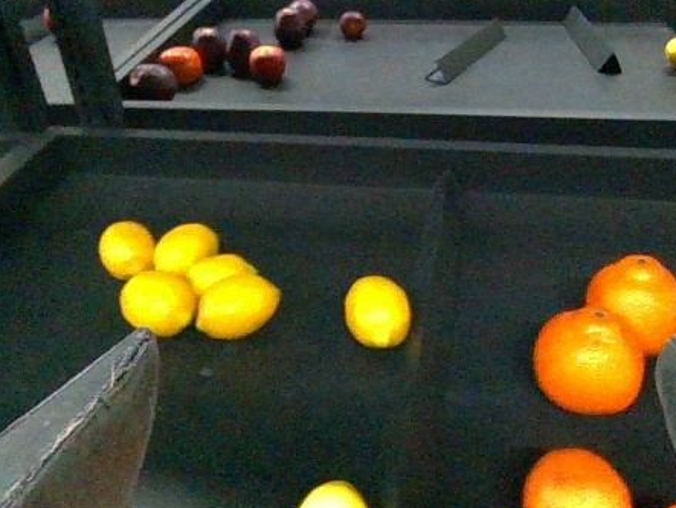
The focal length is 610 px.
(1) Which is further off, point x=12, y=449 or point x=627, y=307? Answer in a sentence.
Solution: Comparing how far point x=12, y=449 and point x=627, y=307 are from the camera, the farther is point x=627, y=307.
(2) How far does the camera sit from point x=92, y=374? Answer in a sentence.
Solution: Looking through the camera, point x=92, y=374 is about 8.7 cm away.
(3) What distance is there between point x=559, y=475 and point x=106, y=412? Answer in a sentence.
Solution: Going straight from point x=559, y=475 to point x=106, y=412 covers 45.0 cm.
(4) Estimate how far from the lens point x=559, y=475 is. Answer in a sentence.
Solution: Point x=559, y=475 has a depth from the camera of 46.0 cm.
